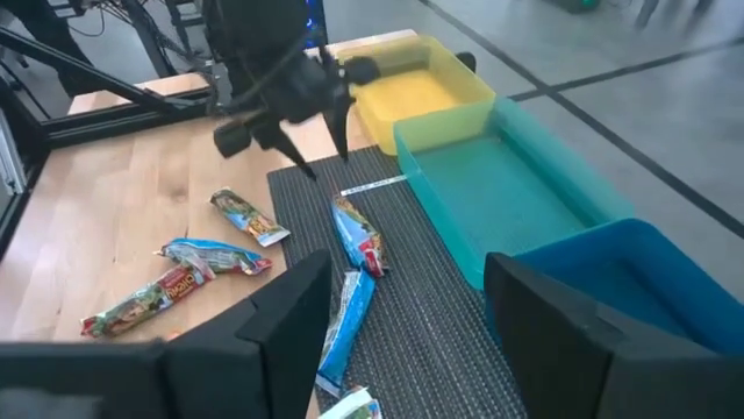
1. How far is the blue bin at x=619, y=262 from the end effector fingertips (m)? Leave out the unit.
0.402
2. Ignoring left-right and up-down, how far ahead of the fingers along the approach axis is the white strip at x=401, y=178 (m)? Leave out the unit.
0.426
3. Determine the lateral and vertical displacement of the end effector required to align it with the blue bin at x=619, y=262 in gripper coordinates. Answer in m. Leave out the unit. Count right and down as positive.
(0.262, 0.144)
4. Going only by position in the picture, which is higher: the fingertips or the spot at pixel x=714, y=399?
the fingertips
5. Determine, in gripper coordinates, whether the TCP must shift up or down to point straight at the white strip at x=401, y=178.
down
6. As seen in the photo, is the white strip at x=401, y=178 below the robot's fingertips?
no
